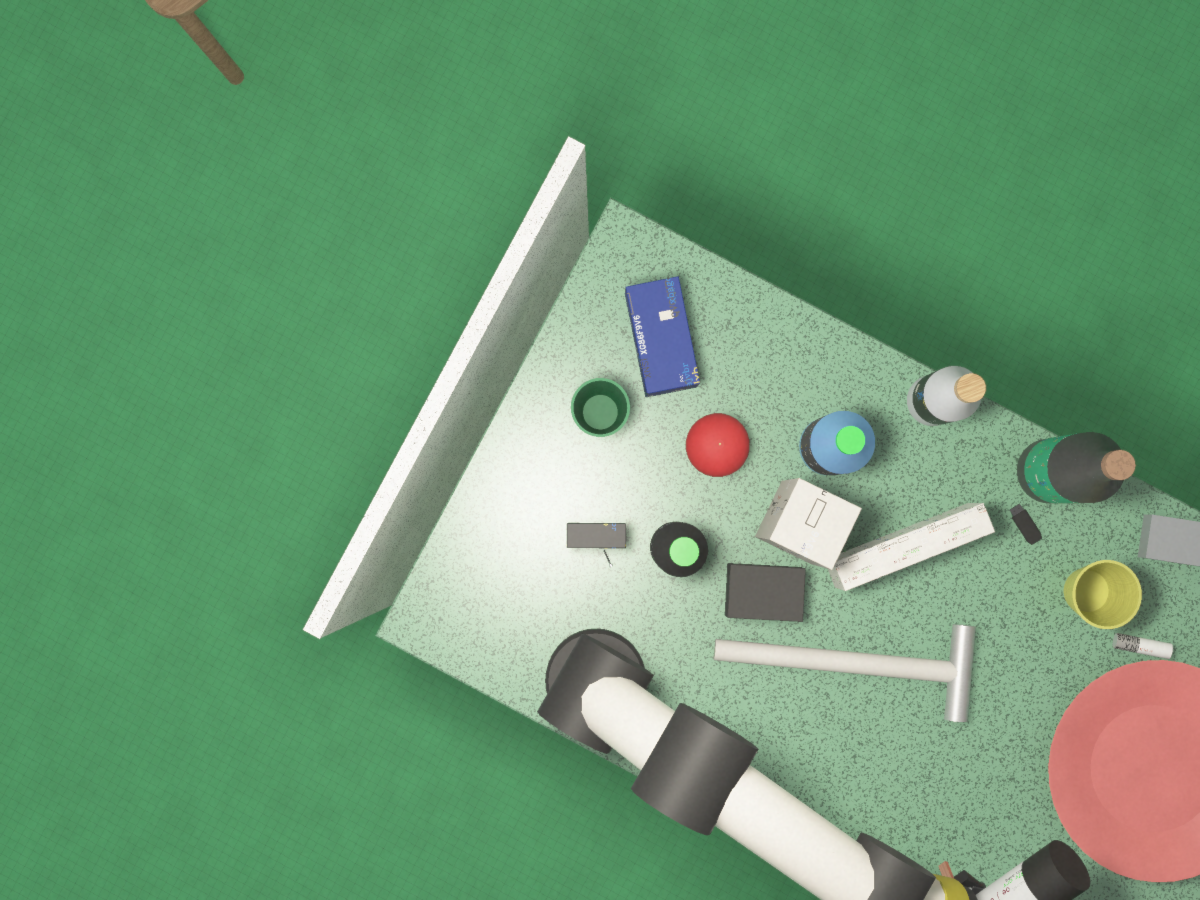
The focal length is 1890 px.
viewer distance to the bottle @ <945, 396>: 2.03 metres
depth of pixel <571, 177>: 2.07 metres
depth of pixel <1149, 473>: 3.13 metres
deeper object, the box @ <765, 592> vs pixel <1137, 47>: pixel <1137, 47>
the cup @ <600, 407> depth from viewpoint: 2.20 metres
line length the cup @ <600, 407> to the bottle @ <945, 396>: 0.41 metres
